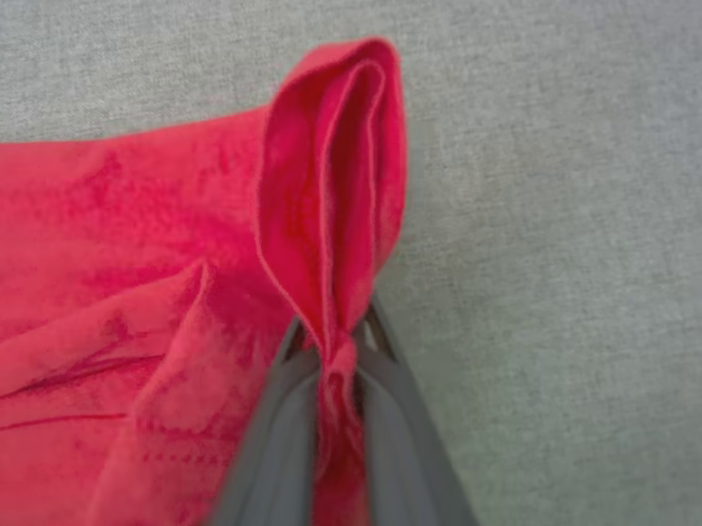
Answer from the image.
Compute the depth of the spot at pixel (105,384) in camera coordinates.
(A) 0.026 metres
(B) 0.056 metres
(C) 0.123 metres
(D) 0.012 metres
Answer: (C) 0.123 metres
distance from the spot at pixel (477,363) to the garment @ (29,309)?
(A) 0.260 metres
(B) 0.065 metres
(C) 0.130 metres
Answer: (C) 0.130 metres
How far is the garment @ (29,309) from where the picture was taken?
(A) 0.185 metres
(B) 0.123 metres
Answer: (B) 0.123 metres
